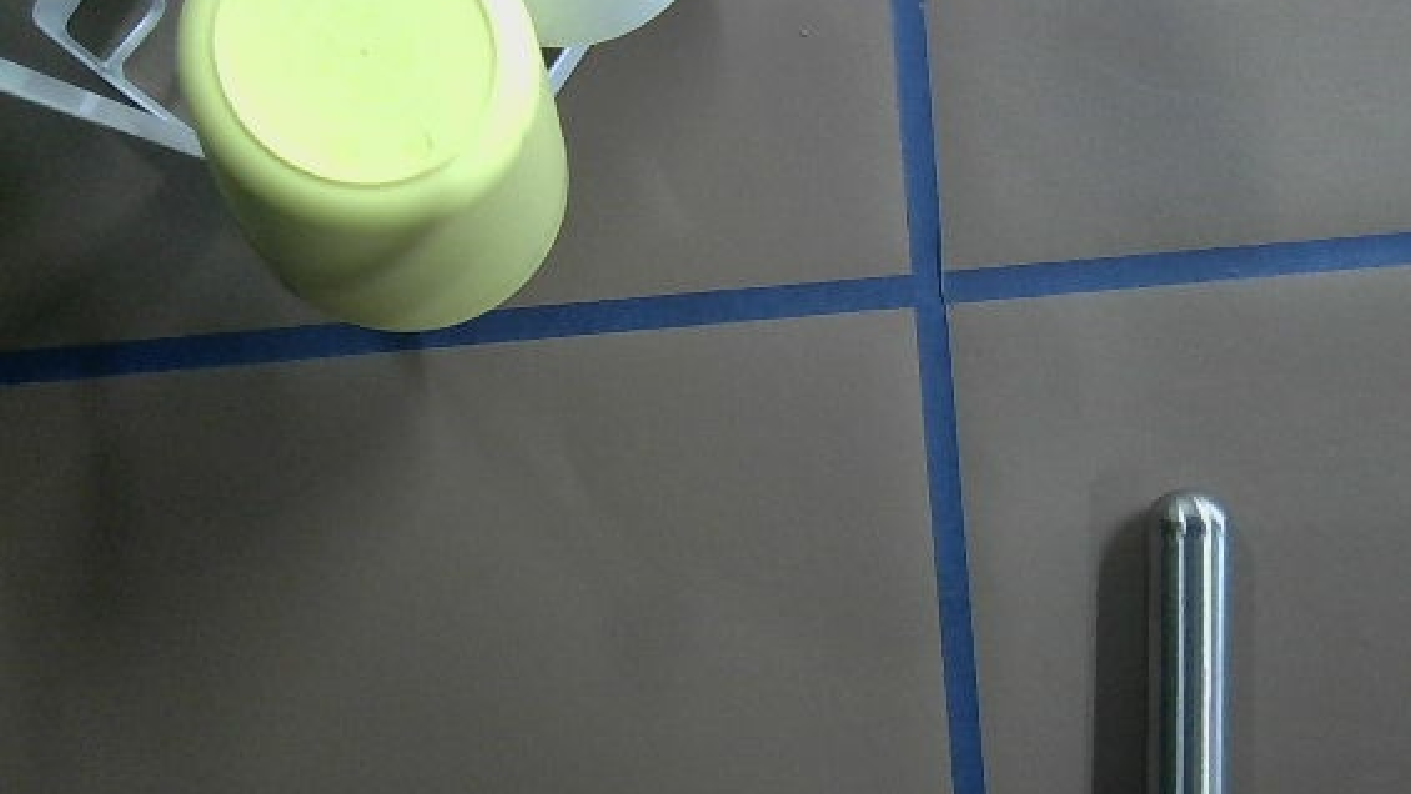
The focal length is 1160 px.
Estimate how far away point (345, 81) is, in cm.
18.9
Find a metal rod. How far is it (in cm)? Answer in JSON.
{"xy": [1189, 523], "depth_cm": 33.9}
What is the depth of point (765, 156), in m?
0.348
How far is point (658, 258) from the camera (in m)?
0.349
